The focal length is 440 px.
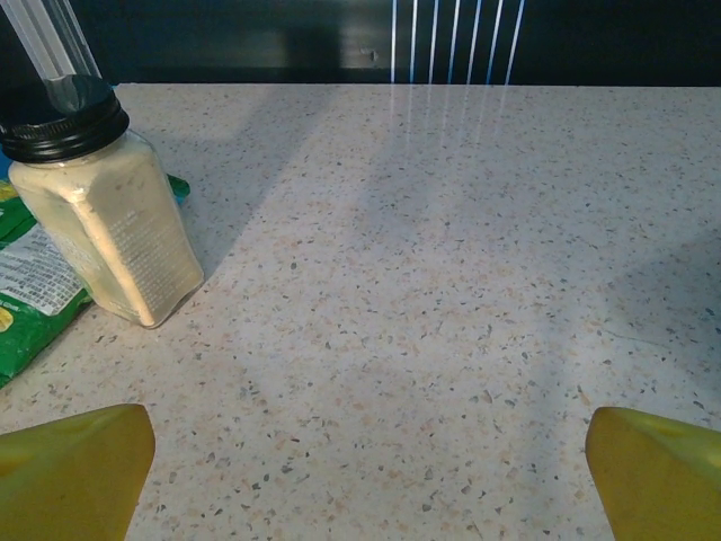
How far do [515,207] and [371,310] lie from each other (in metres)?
0.122

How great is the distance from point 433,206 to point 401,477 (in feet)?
0.549

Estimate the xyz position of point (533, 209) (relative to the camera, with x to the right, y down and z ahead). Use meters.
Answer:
(0.108, -0.038, 0.273)

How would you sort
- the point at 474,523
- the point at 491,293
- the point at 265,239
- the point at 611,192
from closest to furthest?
the point at 474,523, the point at 491,293, the point at 265,239, the point at 611,192

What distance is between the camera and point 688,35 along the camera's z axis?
0.387 metres

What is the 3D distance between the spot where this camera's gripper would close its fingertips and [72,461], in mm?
53

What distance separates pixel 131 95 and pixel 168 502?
38.7cm

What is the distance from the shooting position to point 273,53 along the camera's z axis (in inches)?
16.74

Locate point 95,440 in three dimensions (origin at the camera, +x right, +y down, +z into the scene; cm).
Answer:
(-4.7, 3.0, 7.6)

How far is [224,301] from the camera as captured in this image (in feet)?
0.744

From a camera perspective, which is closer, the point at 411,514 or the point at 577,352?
the point at 411,514

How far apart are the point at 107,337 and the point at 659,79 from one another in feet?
1.650

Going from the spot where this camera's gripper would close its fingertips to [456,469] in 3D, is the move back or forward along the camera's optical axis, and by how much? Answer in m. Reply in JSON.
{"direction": "forward", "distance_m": 0.071}

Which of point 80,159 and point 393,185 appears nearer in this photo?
point 80,159

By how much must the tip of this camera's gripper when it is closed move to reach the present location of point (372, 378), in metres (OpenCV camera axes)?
(0.004, 0.013, 0.100)

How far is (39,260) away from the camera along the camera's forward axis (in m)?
0.217

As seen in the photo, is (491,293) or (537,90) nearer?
(491,293)

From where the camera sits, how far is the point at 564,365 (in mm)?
194

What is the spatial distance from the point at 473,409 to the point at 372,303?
7.1 centimetres

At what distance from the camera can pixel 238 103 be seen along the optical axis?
393 millimetres

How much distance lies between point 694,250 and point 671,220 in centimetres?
2.7

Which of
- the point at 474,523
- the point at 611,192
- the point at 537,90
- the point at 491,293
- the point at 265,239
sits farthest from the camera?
the point at 537,90

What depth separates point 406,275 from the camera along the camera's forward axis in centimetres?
23.6

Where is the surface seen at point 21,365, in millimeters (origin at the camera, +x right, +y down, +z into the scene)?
(-151, 43, 194)

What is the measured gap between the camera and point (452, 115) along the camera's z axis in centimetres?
36.4

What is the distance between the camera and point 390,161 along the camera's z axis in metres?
0.318

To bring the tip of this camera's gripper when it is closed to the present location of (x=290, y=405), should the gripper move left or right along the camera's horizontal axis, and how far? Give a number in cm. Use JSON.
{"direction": "left", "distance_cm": 3.1}
